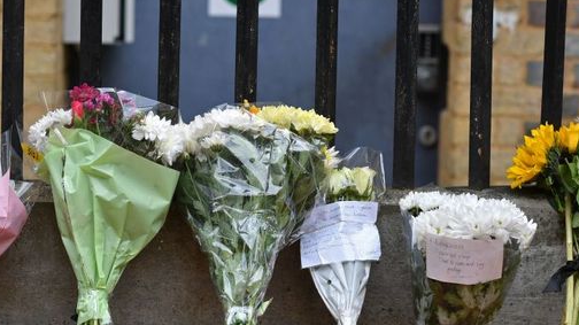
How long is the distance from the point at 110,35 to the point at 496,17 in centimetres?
185

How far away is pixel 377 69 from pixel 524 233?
10.9 feet

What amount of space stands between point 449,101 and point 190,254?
3057 mm

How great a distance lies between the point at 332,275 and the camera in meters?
3.81

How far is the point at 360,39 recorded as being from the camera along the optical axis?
22.6 feet

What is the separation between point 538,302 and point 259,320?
82cm

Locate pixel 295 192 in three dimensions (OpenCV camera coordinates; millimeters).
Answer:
(17, 81, 3734)

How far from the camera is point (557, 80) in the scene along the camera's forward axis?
4.14 meters

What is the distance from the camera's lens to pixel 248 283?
3.67m

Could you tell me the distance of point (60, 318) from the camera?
12.9ft

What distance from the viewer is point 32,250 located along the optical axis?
392 centimetres

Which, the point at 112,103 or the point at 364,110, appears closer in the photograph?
the point at 112,103

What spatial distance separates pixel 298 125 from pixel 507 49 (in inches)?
122

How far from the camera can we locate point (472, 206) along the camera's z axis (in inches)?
144

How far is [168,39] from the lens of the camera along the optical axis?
408 cm

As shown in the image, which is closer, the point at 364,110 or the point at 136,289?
the point at 136,289

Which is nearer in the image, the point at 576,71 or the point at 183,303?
the point at 183,303

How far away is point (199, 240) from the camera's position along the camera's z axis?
3.77 metres

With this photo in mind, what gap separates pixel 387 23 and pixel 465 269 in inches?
133

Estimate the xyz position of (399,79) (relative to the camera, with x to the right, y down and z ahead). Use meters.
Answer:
(0.33, -0.25, 4.14)

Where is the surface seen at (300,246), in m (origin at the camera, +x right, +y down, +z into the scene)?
(0.03, 0.24, 3.89)
